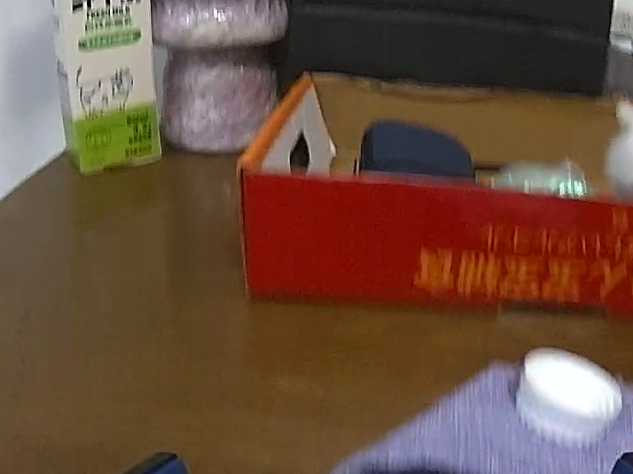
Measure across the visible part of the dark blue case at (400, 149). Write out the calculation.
Real span ~ 7.1 cm
Edge pixels: (359, 146), (470, 155)
Span in the image = sqrt((470 - 359)**2 + (155 - 146)**2) = 111 px
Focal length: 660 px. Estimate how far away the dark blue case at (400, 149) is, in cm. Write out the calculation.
Distance from the camera = focal length * real span / span in the image = 660 * 7.1 / 111 = 42.2 cm
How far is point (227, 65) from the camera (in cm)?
50.8
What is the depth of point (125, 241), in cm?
39.1
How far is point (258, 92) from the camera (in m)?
0.53
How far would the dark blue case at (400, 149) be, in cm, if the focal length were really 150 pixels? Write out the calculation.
Distance from the camera = focal length * real span / span in the image = 150 * 7.1 / 111 = 9.6 cm
